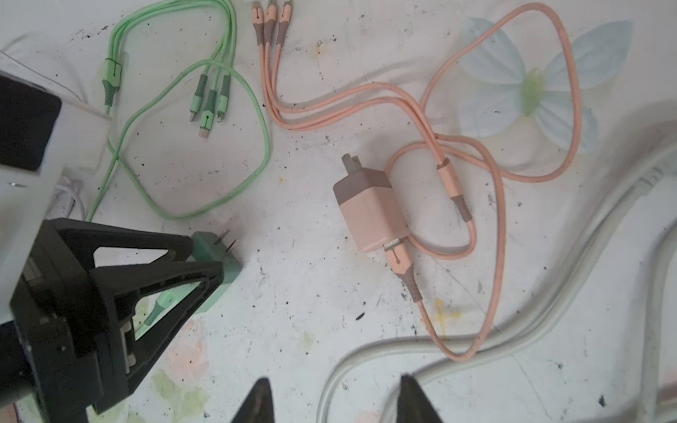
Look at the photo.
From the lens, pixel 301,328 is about 0.261 meters away.
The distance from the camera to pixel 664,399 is 0.202 meters.
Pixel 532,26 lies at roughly 0.238 meters from the camera.
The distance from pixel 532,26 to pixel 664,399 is 0.227 meters.
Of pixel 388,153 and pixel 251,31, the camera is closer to pixel 388,153.
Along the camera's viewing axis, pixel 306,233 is 0.267 meters out.
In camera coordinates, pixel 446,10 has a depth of 0.255 meters.
